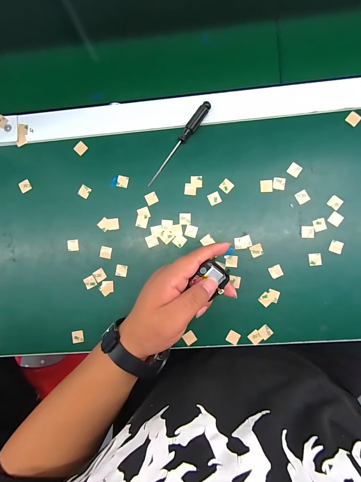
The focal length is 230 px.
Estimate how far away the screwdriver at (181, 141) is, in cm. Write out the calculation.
Edge pixels: (209, 102), (147, 185)
Real size across the line of sight ≈ 13.8 cm
Size in pixels = sqrt((209 - 147)^2 + (185 - 102)^2) = 104 px
Depth = focal length * real size / size in pixels = 230 * 13.8 / 104 = 30.5 cm
